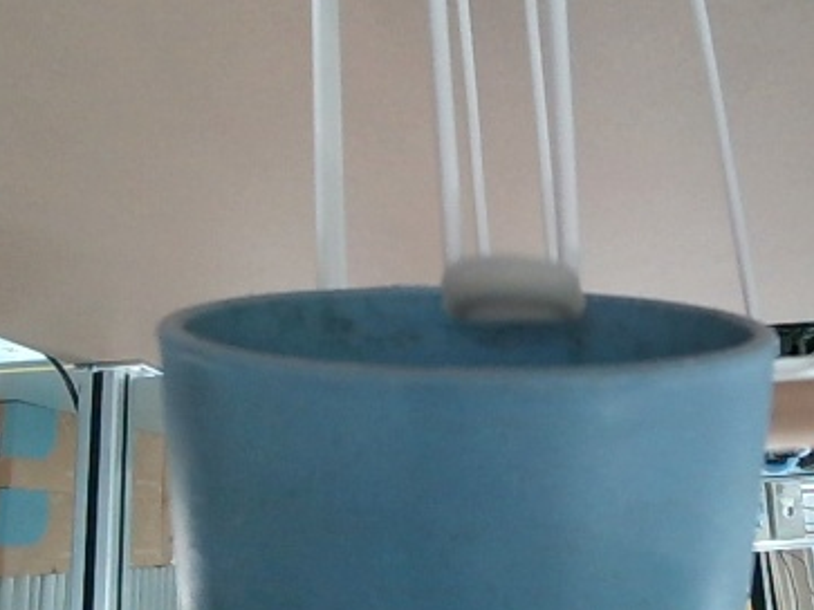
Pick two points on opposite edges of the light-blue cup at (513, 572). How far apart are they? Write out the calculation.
True span: about 6.9 cm
Opposite edges: (180, 572), (750, 572)
Span in pixels = 750 - 180 = 570 px
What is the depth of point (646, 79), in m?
0.381
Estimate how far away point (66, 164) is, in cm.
42.2
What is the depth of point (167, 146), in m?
0.413
